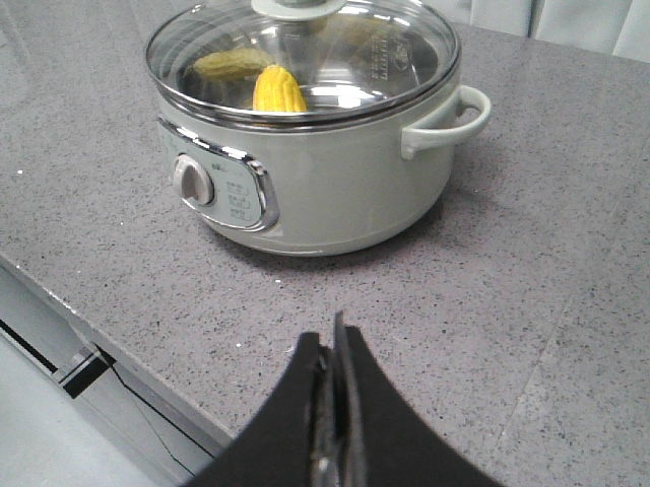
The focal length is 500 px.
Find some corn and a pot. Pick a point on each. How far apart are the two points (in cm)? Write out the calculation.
Corn: pixel (276, 93), depth ≈ 42.9 cm
Pot: pixel (326, 180), depth ≈ 33.7 cm
Gap across the image ≈ 9.3 cm
Depth gap = 42.9 − 33.7 = 9.2 cm
Distance = √(gap across the image² + depth gap²) = √(9.3² + 9.2²) = 13.1 cm
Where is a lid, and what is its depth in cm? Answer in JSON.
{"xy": [378, 61], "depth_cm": 46.7}
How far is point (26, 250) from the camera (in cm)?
44.8
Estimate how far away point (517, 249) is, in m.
0.41
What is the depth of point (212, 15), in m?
0.45
